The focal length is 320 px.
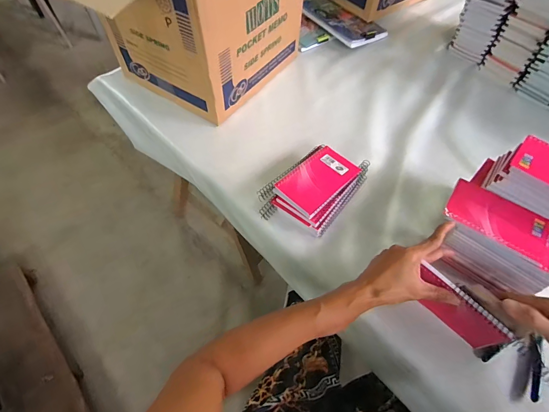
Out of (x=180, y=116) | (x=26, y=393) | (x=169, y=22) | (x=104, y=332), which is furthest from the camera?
(x=104, y=332)

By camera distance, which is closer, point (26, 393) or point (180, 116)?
point (180, 116)

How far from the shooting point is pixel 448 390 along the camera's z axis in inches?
16.11

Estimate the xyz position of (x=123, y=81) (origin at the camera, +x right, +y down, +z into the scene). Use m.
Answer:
(-0.341, -0.282, 0.714)

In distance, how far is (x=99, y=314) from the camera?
4.091 ft

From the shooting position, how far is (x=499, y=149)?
650 mm

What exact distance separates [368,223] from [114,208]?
4.228 ft

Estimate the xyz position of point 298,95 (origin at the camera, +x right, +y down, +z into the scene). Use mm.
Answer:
(56, -254, 725)

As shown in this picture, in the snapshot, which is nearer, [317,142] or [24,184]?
[317,142]

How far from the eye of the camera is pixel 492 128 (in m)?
0.682

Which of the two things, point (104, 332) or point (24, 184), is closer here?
point (104, 332)

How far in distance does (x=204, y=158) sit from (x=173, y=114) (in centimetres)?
14.1

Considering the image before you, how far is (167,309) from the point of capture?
4.344 ft

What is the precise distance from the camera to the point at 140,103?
26.97 inches

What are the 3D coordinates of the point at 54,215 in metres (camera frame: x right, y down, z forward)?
(-0.951, 0.042, 1.367)

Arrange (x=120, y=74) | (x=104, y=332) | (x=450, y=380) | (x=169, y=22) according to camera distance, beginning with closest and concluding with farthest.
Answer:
1. (x=450, y=380)
2. (x=169, y=22)
3. (x=120, y=74)
4. (x=104, y=332)

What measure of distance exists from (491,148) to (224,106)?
557 mm

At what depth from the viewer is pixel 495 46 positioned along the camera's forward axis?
0.744 m

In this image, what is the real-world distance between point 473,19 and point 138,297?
4.695 ft

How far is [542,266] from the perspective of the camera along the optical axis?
1.348 ft

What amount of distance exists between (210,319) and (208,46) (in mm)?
1123

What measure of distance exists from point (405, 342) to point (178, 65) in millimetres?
591

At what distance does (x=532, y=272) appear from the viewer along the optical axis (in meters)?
0.421
